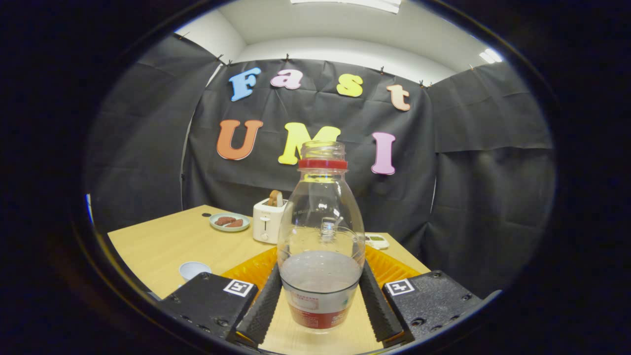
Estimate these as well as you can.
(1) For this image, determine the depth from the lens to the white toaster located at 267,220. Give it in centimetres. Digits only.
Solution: 55.0
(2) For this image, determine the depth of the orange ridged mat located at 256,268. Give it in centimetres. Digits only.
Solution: 9.3
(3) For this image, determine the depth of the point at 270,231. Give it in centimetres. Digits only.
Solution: 55.5
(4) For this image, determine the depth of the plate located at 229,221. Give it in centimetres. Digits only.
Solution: 68.7
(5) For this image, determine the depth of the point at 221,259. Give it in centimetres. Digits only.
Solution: 36.6
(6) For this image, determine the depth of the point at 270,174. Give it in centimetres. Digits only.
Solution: 92.0
